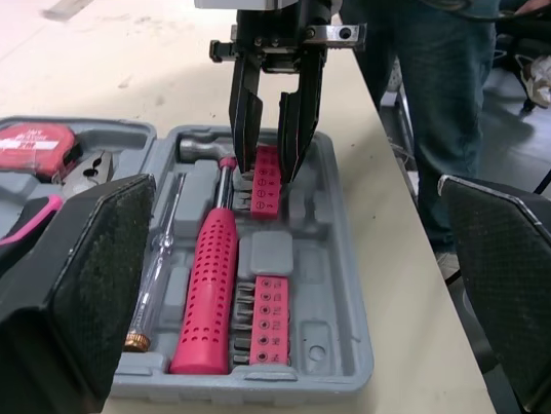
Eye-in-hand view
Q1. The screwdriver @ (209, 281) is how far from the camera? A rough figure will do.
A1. The camera is 0.19 m from the screwdriver @ (209, 281).

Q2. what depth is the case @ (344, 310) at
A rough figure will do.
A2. I'd say 0.19 m.

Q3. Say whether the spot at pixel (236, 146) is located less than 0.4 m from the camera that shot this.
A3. Yep

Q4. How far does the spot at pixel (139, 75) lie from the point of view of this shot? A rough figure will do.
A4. 0.42 m, roughly.

